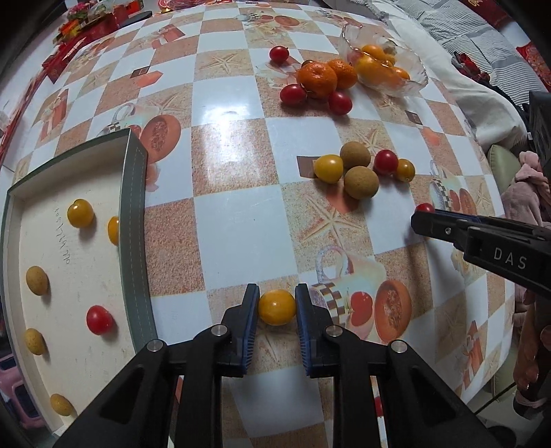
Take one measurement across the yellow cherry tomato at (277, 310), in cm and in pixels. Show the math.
Physical span ≈ 2.1 cm
Edges: (277, 289), (277, 326)
Span in the image = 326 - 289 = 37 px
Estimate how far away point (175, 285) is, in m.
0.129
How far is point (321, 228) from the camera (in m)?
0.151
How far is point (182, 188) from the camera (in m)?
0.142
